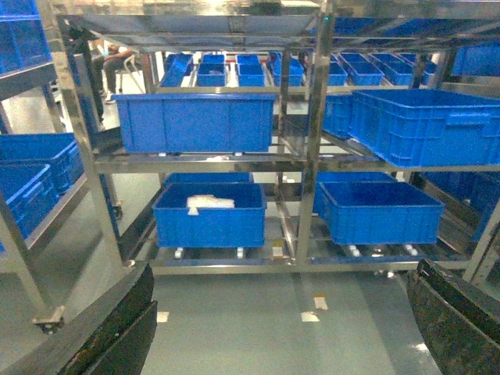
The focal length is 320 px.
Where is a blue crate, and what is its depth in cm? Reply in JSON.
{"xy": [237, 226], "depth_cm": 118.9}
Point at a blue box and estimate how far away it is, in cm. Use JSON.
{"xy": [365, 212], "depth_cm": 119.5}
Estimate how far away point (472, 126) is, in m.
0.805
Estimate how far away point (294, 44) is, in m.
1.235
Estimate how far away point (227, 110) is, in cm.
91.5
